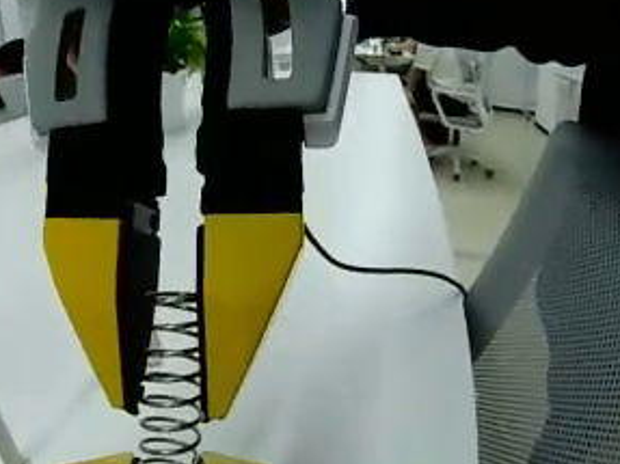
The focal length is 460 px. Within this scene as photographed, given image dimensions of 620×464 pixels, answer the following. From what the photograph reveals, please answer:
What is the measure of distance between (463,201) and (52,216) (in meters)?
2.92

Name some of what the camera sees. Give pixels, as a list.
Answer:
- spring [171, 387]

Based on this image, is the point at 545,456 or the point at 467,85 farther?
the point at 467,85

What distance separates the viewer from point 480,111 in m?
2.92

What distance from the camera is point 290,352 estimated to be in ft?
0.99

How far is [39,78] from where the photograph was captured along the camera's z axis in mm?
96

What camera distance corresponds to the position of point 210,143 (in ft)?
0.31

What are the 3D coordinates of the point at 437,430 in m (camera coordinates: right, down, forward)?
(0.081, 0.112, 0.245)

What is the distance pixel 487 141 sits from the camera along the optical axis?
415.3 centimetres

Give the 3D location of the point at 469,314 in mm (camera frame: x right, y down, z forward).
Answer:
(137, 65, 365)

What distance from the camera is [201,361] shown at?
9.4cm

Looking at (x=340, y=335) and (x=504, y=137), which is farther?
(x=504, y=137)

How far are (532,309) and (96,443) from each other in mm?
291

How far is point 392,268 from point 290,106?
1.069 feet

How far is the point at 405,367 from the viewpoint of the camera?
295 millimetres

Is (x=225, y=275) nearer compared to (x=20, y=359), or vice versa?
(x=225, y=275)

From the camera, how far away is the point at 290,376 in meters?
0.28
